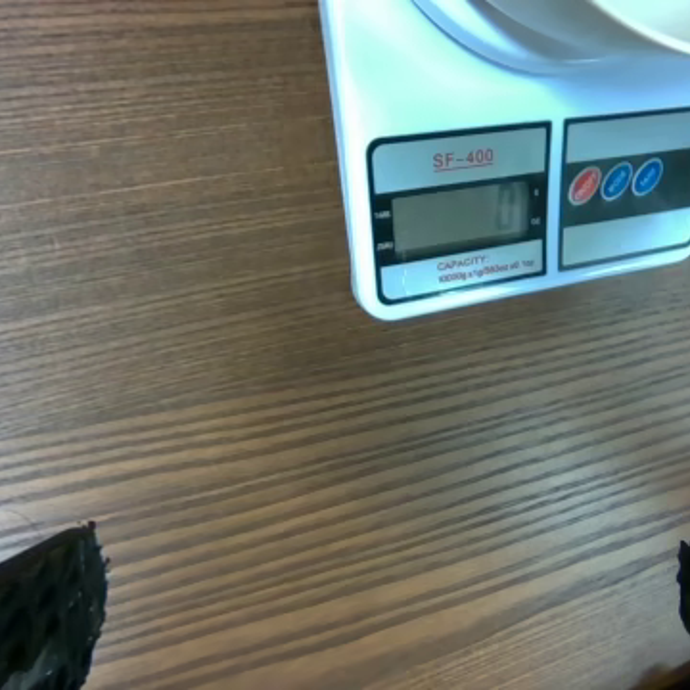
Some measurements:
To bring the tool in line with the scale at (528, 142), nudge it right.
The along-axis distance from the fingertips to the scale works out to 0.152 m.
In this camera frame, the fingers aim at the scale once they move up.
